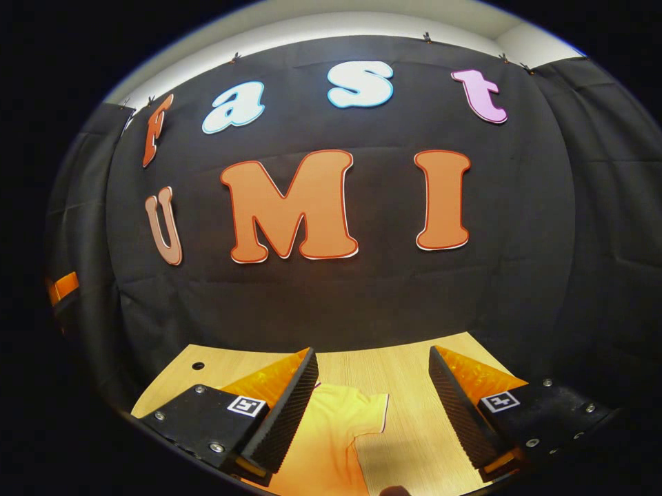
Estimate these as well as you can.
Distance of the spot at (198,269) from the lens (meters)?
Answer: Depth: 0.626 m.
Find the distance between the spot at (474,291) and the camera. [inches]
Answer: Approximately 22.2 in.
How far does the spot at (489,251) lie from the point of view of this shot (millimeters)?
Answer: 527 mm, roughly.
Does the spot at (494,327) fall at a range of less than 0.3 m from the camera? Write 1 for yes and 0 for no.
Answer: 0
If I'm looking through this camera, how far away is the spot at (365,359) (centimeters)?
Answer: It's roughly 58.5 cm from the lens.
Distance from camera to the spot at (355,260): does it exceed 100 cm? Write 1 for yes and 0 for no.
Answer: 0
